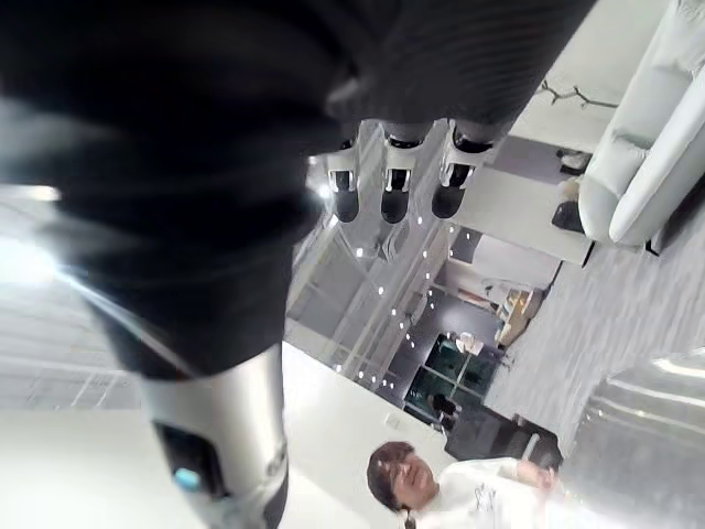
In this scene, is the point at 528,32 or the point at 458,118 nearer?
the point at 528,32

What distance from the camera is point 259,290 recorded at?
0.206ft

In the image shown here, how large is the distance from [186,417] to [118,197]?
0.046 meters

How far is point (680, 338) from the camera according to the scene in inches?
64.80

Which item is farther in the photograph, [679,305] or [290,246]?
[679,305]

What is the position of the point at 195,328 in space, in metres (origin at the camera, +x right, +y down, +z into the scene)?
(-0.027, 0.010, 0.062)

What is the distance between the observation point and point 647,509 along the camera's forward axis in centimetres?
27.1

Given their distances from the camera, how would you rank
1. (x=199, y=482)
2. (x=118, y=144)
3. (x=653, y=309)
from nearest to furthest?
(x=118, y=144) < (x=199, y=482) < (x=653, y=309)

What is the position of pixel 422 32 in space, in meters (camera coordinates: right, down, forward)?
(0.013, -0.041, 0.056)

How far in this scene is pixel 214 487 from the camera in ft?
0.249

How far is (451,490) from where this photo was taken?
1.185m

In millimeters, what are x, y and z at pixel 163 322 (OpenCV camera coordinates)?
(-33, 8, 60)

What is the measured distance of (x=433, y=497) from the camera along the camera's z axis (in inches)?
46.71

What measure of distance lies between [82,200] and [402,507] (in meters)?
1.394

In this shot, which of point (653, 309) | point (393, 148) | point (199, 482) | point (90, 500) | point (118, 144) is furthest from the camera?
point (653, 309)

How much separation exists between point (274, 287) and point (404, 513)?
141.5 cm

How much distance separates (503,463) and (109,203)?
1488 millimetres

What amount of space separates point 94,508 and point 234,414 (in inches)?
79.88

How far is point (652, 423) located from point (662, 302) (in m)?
2.312

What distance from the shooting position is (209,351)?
0.212 feet

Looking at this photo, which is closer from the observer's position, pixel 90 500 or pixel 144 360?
pixel 144 360

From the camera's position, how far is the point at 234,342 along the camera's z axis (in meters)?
0.066

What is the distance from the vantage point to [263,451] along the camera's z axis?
0.079 metres
